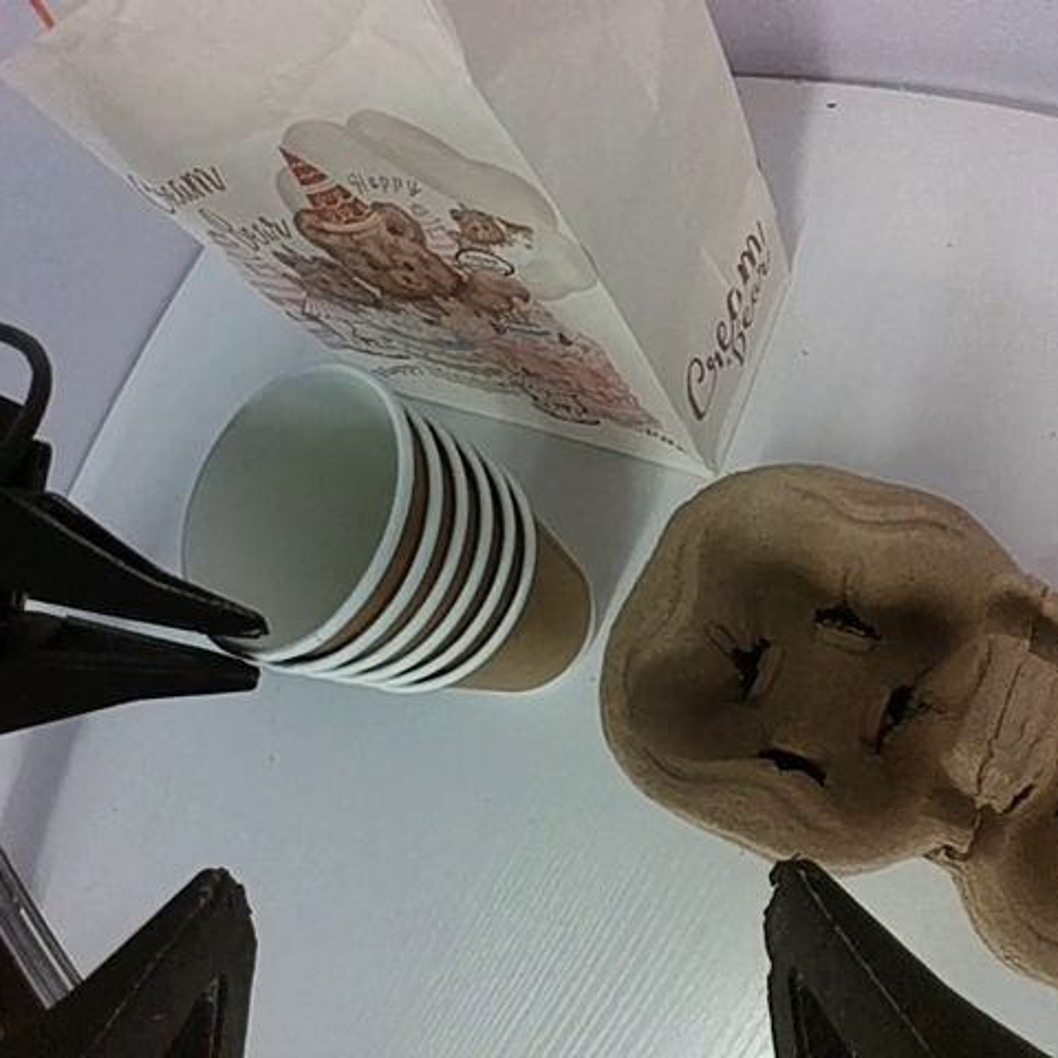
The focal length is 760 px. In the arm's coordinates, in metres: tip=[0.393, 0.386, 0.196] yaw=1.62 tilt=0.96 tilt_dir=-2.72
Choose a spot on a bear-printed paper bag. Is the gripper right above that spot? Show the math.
Bear-printed paper bag: pixel (505, 199)
Going straight down, the gripper lands at: (756, 853)
Error right in the image ≈ -0.011 m
Error up in the image ≈ 0.164 m
Image right, in the arm's axes = (cos(yaw), sin(yaw)) = (cos(1.62), sin(1.62)) = (-0.049, 0.999)
Image up, in the arm's axes = (-sin(yaw), cos(yaw)) = (-0.999, -0.049)
Move = error right × image right + error up × image up = -0.011 × (-0.049, 0.999) + 0.164 × (-0.999, -0.049) = (-0.163, -0.019) m
Goal = tip + move = (0.393, 0.386) + (-0.163, -0.019) = (0.230, 0.367) m
Length of the move = √((-0.163)² + (-0.019)²) = 0.164 m
Lined up (within 0.02 m)? 0.164 ≥ 0.02, so no
